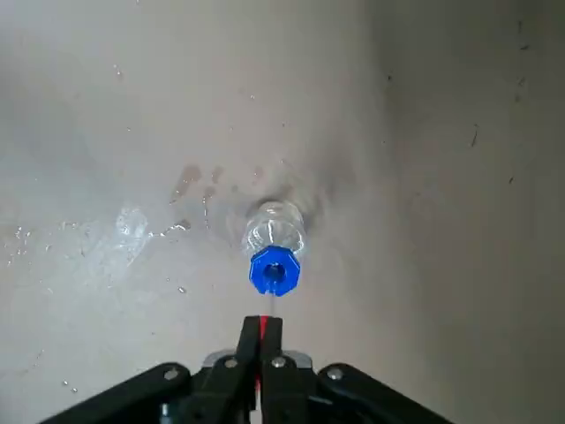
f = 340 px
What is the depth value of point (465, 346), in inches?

15 inches

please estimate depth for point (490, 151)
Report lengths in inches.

13 inches

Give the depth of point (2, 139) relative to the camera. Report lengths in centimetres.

32 centimetres

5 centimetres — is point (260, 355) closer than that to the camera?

No

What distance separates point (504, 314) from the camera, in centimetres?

37 centimetres

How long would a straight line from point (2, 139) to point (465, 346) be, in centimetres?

52 centimetres

